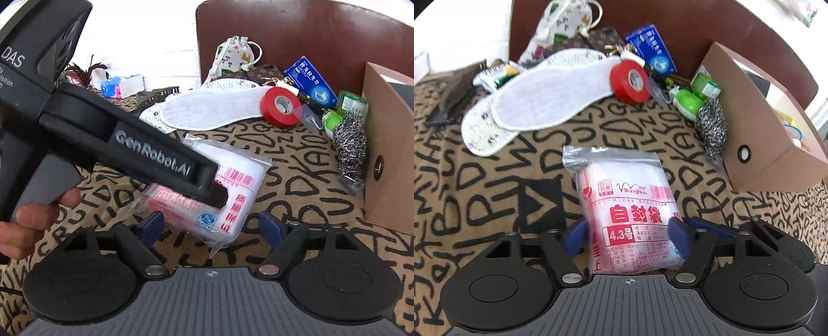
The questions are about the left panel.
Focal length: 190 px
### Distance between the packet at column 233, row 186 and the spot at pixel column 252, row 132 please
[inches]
5.5 inches

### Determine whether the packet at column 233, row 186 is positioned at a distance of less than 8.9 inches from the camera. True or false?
True

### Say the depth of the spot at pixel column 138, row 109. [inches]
14.2 inches

